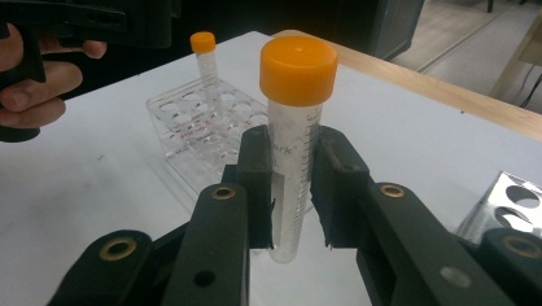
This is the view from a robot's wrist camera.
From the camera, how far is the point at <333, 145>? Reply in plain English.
Along the camera's viewing axis, the point at <333, 145> is 8.4 centimetres out.
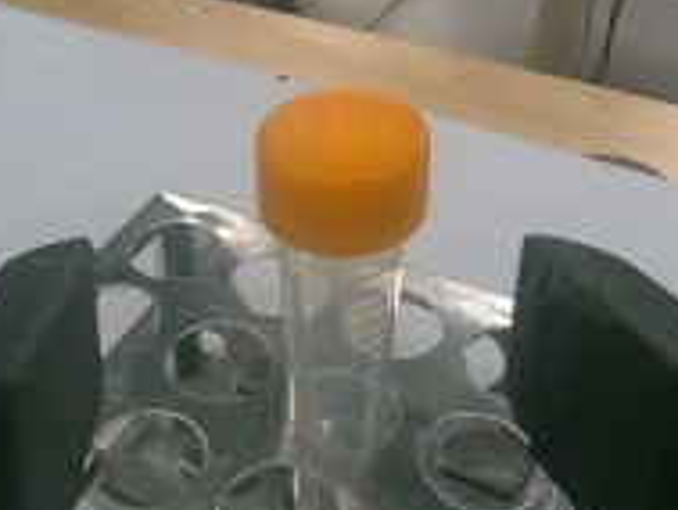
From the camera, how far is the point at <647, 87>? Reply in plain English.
Along the camera's viewing axis, the point at <647, 87> is 181.6 centimetres out.
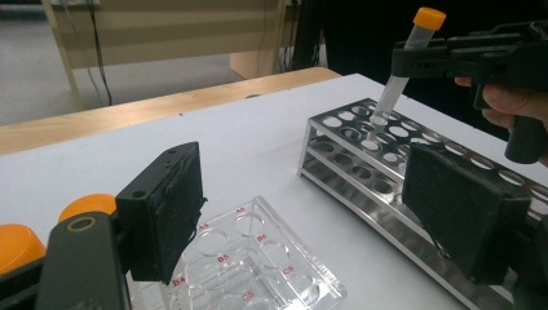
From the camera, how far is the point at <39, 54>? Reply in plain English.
Along the camera's viewing axis, the point at <39, 54> is 221.9 centimetres out.
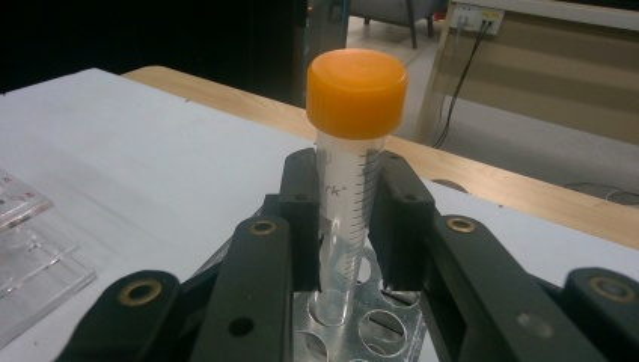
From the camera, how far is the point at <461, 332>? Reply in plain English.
Along the camera's viewing axis, the point at <461, 332> is 6.4 centimetres out.
